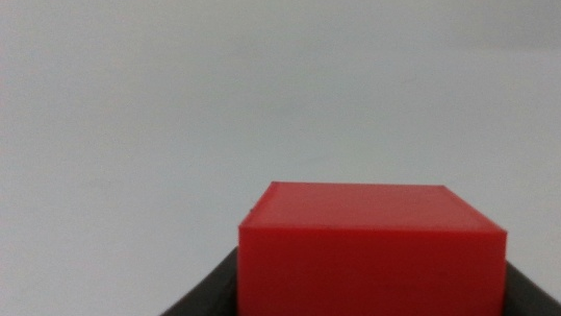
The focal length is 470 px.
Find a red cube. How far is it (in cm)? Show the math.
Location: (373, 264)
Edge pixels: (238, 265), (505, 265)
Span in pixels = 505 - 238 = 267 px
Real span ≈ 5.5 cm
Distance from the camera = focal length × real span / span in pixels = 470 × 5.5 / 267 = 9.7 cm
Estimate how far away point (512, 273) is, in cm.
10.1
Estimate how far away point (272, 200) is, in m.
0.135
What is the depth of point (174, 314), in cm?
8.5
